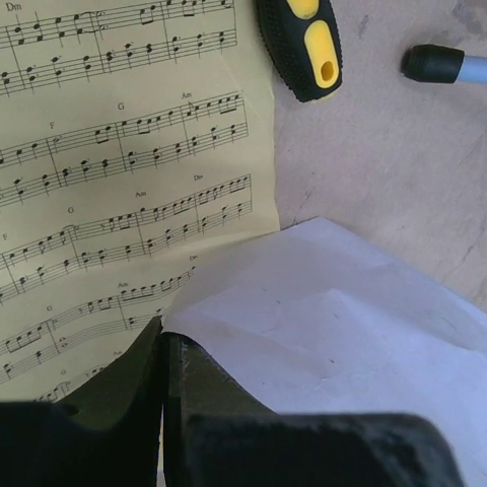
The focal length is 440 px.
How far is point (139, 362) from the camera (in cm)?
9.7
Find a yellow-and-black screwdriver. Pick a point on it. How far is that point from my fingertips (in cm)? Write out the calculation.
Where the fingertips would meet: pixel (171, 321), depth ≈ 14.8 cm
Yellow-and-black screwdriver: pixel (296, 38), depth ≈ 17.7 cm
Ahead = object depth - fingertip depth = 17.7 - 14.8 = 2.9 cm
Right of the fingertips ≈ 5.0 cm
Down from the fingertips ≈ -11.1 cm
Distance = √(ahead² + right² + down²) = √(2.9² + 5.0² + (-11.1)²) = 12.5 cm
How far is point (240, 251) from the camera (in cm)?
24.4
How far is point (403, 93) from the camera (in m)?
0.254
